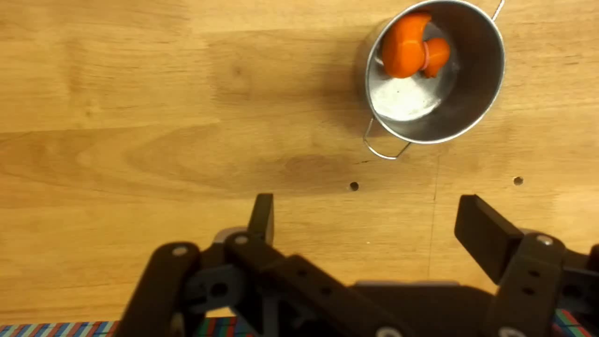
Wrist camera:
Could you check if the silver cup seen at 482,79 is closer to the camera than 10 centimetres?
nope

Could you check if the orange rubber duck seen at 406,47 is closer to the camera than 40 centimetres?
yep

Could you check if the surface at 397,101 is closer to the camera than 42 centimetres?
yep

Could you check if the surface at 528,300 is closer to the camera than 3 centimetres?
nope

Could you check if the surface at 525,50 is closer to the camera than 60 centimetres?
yep

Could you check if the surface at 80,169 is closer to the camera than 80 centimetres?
yep

